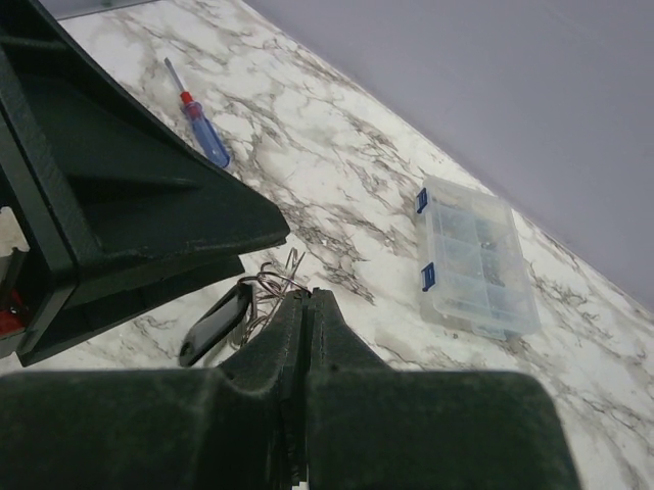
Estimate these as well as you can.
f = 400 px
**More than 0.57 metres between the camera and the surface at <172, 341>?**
no

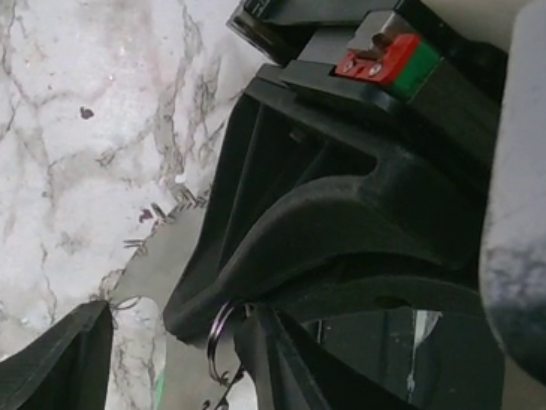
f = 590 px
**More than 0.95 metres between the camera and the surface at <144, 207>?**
no

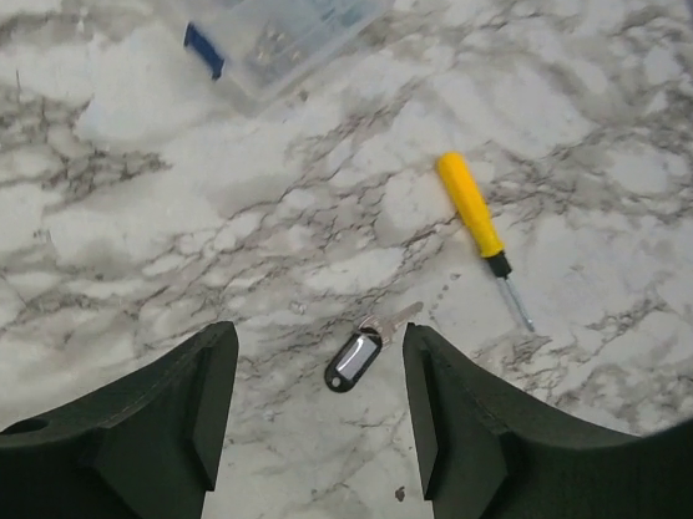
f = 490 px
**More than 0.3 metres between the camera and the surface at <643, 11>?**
yes

